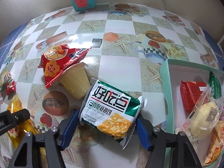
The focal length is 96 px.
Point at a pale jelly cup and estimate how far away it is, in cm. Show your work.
Position in the image: (74, 82)
Endpoints: (67, 68), (89, 89)
Span in pixels = √((89 − 67)² + (89 − 68)²) = 30 px
Real span ≈ 3.7 cm
Distance = focal length × real span ÷ span in pixels = 96 × 3.7 ÷ 30 = 11.8 cm
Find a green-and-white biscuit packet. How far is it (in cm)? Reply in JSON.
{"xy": [110, 107], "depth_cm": 10.2}
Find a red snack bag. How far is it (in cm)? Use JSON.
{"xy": [56, 62], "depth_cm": 10.6}
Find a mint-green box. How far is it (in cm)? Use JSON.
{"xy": [169, 93], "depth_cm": 10.1}
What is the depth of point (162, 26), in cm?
19.2
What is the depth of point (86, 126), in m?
0.119
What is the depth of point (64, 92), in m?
0.140
